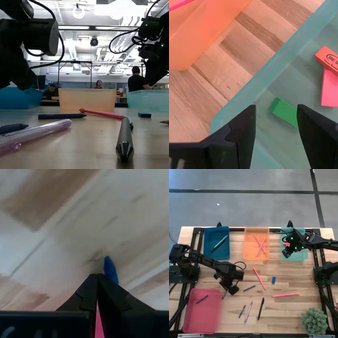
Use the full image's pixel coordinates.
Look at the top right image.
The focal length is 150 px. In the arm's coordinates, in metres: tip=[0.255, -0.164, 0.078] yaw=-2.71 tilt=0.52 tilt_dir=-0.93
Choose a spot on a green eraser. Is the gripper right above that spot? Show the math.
Green eraser: pixel (284, 111)
Going straight down, the gripper lands at: (280, 109)
Offset right in the image ≈ 0.005 m
Offset up in the image ≈ -0.003 m
Image right, in the arm's axes = (cos(yaw), sin(yaw)) = (cos(-2.71), sin(-2.71)) = (-0.908, -0.418)
Image up, in the arm's axes = (-sin(yaw), cos(yaw)) = (0.418, -0.908)
Move = offset right * image right + offset up * image up = 0.005 * (-0.908, -0.418) + (-0.003) * (0.418, -0.908) = (-0.006, 0.001) m
Target = tip + move = (0.255, -0.164) + (-0.006, 0.001) = (0.249, -0.163) m
Length of the move = sqrt((-0.006)^2 + 0.001^2) = 0.006 m
Lined up (within 0.02 m)? 0.006 < 0.02, so yes
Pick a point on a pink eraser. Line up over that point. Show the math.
Pink eraser: pixel (330, 88)
Going straight down, the gripper lands at: (280, 109)
Offset right in the image ≈ 0.061 m
Offset up in the image ≈ 0.026 m
Image right, in the arm's axes = (cos(yaw), sin(yaw)) = (cos(-2.71), sin(-2.71)) = (-0.908, -0.418)
Image up, in the arm's axes = (-sin(yaw), cos(yaw)) = (0.418, -0.908)
Move = offset right * image right + offset up * image up = 0.061 * (-0.908, -0.418) + 0.026 * (0.418, -0.908) = (-0.045, -0.049) m
Target = tip + move = (0.255, -0.164) + (-0.045, -0.049) = (0.210, -0.213) m
Length of the move = sqrt((-0.045)^2 + (-0.049)^2) = 0.067 m
Already lined up (within 0.02 m)? 0.067 >= 0.02, so no
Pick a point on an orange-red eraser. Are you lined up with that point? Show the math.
Orange-red eraser: pixel (335, 63)
Going straight down, the gripper lands at: (280, 109)
Offset right in the image ≈ 0.068 m
Offset up in the image ≈ 0.056 m
Image right, in the arm's axes = (cos(yaw), sin(yaw)) = (cos(-2.71), sin(-2.71)) = (-0.908, -0.418)
Image up, in the arm's axes = (-sin(yaw), cos(yaw)) = (0.418, -0.908)
Move = offset right * image right + offset up * image up = 0.068 * (-0.908, -0.418) + 0.056 * (0.418, -0.908) = (-0.038, -0.079) m
Target = tip + move = (0.255, -0.164) + (-0.038, -0.079) = (0.217, -0.243) m
Length of the move = sqrt((-0.038)^2 + (-0.079)^2) = 0.088 m
Lined up (within 0.02 m)? 0.088 >= 0.02, so no
